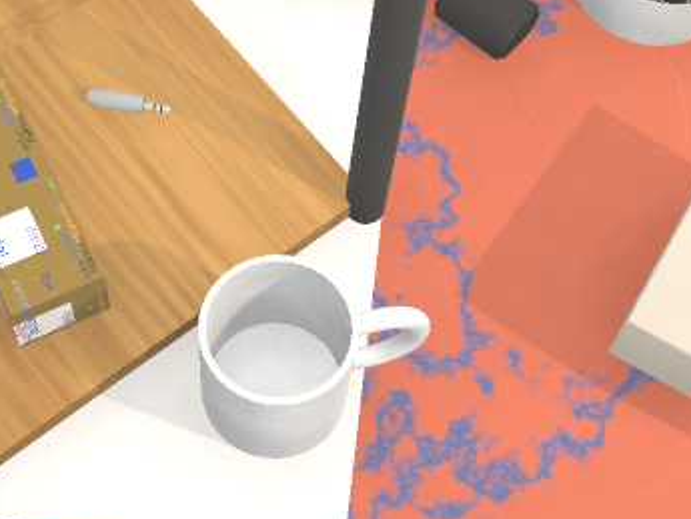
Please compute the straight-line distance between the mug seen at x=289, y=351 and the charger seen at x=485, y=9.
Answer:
about 21.1 centimetres
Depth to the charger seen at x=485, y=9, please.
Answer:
about 80.0 centimetres
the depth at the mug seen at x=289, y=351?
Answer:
about 73.7 centimetres
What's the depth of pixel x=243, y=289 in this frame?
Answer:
about 69.5 centimetres
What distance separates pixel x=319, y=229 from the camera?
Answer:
about 75.8 centimetres
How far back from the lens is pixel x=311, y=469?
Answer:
about 71.8 centimetres
